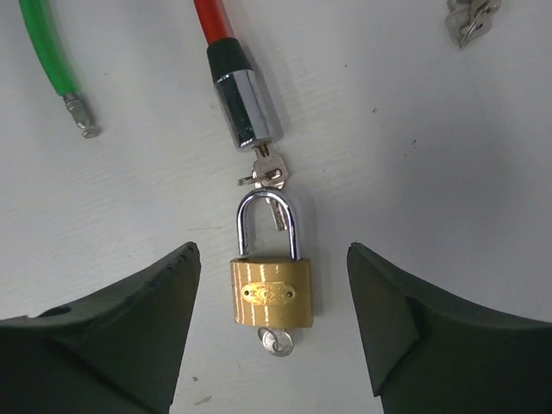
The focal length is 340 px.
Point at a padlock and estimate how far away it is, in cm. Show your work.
Pixel: (271, 286)
Opposite edges: (265, 188), (274, 328)
Apparent span = sqrt((274 - 265)**2 + (328 - 188)**2) = 140 px
Real span ~ 8.1 cm
Depth = focal length * real span / apparent span = 340 * 8.1 / 140 = 19.7 cm
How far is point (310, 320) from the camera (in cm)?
19.2
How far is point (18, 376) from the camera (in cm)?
4.9
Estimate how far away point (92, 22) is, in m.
0.226
